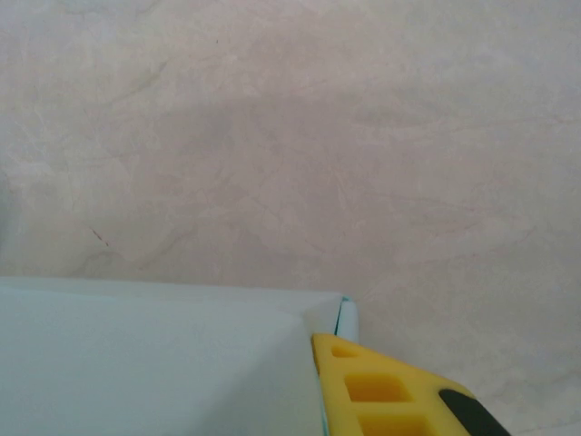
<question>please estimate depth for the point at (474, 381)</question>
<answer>approx. 15.5 cm</answer>
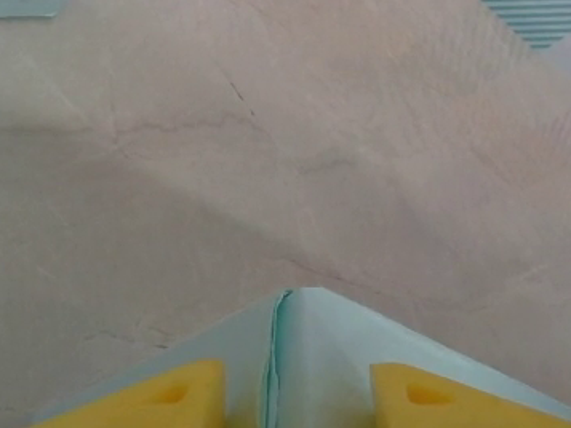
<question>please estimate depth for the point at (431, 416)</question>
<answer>approx. 7.5 cm</answer>
